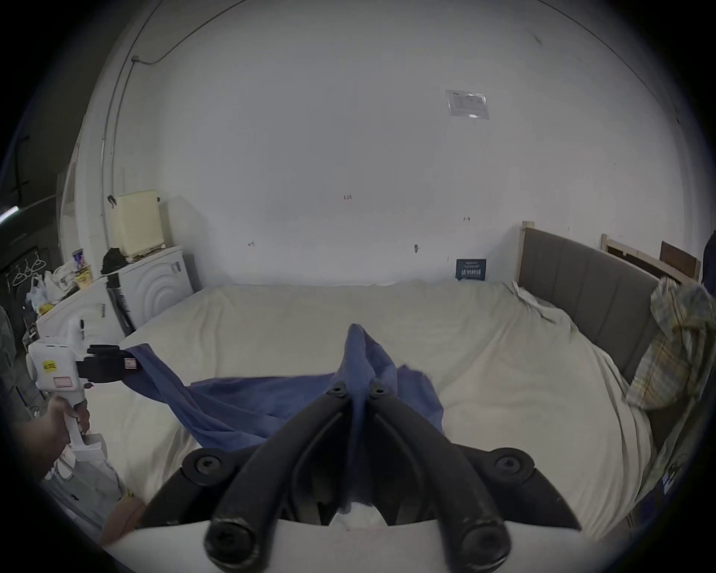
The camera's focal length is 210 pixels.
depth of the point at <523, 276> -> Roughly 0.859 meters
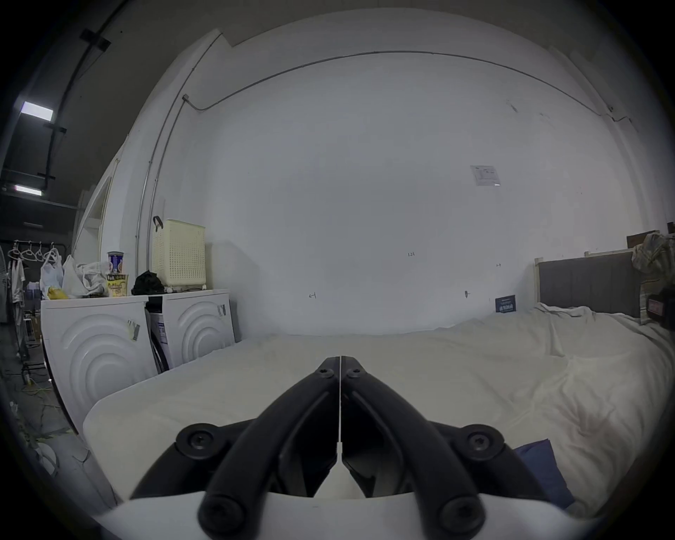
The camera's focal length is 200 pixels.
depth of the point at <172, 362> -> Roughly 0.707 meters
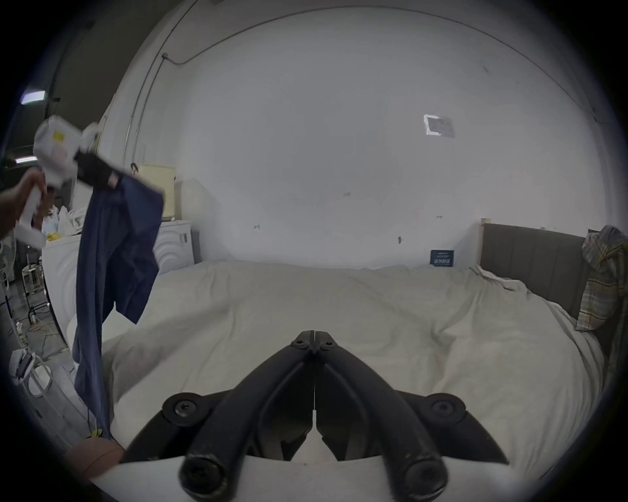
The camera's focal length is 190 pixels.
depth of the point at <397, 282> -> Roughly 0.803 meters
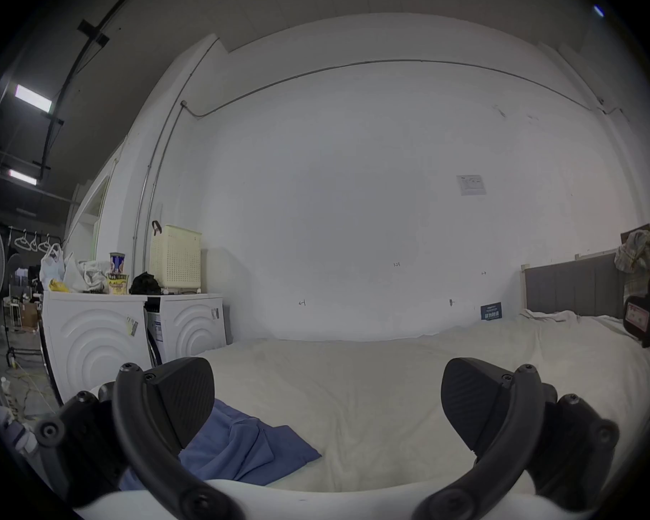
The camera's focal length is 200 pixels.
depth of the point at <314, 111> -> Roughly 1.545 meters
